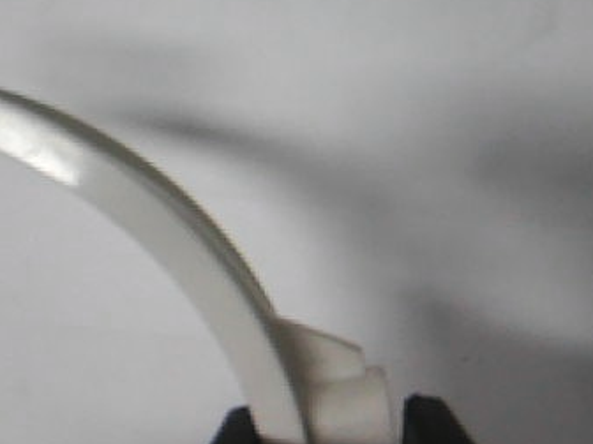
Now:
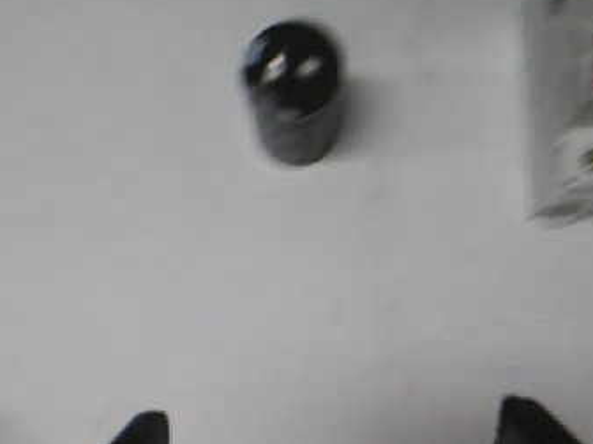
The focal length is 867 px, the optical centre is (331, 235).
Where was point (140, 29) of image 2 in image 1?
out of view
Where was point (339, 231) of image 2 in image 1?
out of view
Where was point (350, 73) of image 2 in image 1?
out of view
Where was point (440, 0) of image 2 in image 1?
out of view
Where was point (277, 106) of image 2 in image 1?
out of view
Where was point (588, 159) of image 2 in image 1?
out of view
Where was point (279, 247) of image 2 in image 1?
out of view
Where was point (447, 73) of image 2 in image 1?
out of view
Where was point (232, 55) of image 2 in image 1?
out of view
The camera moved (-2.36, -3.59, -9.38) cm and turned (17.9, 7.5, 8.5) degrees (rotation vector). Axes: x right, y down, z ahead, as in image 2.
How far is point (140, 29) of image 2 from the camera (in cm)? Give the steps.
Match in image 1: out of view, so can't triangulate
Depth by eye ≈ 30.5 cm
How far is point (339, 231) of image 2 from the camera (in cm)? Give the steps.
Match in image 1: out of view, so can't triangulate
Depth by eye ≈ 28.7 cm
